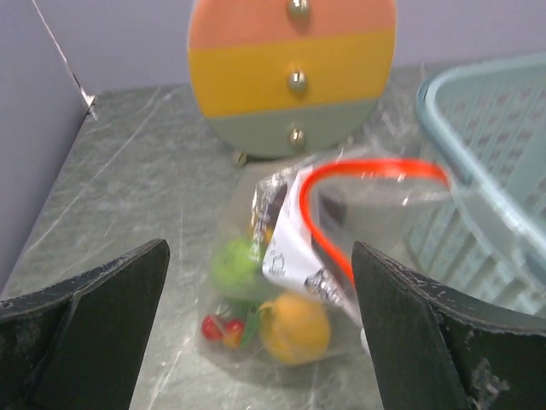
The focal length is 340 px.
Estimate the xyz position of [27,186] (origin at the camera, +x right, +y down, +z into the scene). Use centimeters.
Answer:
(-34.1, -2.9, 46.1)

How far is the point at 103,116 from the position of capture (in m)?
0.578

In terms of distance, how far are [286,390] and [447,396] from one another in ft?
0.823

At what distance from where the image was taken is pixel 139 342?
0.386ft

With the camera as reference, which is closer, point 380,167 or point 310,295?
point 310,295

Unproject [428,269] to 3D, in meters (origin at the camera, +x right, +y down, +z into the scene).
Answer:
(0.156, 0.062, 0.330)

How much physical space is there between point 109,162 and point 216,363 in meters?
0.343

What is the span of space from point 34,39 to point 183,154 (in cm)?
29.4

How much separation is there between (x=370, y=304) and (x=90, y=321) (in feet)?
0.294

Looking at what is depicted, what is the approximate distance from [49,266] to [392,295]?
1.350 ft

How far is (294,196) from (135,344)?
148 mm

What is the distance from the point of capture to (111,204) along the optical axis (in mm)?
443

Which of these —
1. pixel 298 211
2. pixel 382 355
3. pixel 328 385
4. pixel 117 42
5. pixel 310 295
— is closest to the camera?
pixel 382 355

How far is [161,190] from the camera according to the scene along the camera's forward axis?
17.91 inches

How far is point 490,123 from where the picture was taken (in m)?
0.330

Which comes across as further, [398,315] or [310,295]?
[310,295]

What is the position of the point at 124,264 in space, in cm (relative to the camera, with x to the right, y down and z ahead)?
(-4.9, 1.9, 11.1)

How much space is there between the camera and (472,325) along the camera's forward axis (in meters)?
0.063

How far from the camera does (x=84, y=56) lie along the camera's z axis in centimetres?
58.8

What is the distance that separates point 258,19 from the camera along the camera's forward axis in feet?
1.057

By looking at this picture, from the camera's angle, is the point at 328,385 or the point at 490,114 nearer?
the point at 328,385

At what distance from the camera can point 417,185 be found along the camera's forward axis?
0.764ft

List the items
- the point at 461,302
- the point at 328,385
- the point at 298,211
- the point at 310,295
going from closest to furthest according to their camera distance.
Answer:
the point at 461,302 → the point at 310,295 → the point at 298,211 → the point at 328,385
